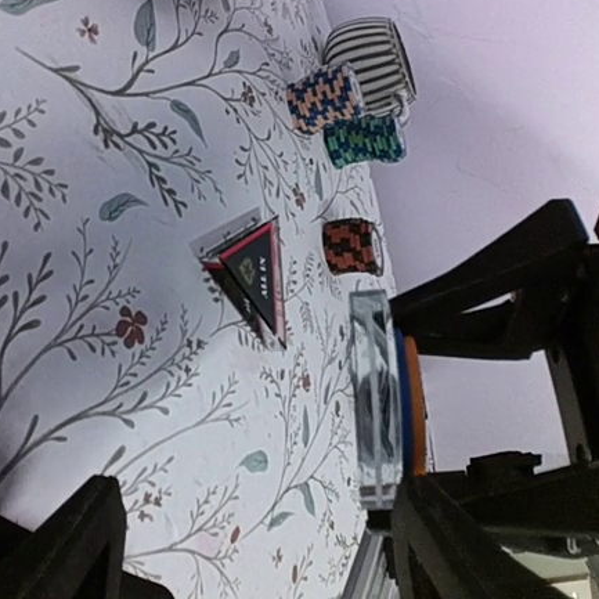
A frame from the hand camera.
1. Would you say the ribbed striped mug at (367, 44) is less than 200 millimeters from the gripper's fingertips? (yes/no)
No
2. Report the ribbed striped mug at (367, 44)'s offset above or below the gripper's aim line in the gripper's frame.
Up by 97 millimeters
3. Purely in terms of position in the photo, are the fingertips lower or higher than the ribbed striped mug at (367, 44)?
Lower
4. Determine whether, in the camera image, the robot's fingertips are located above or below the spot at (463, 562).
Above
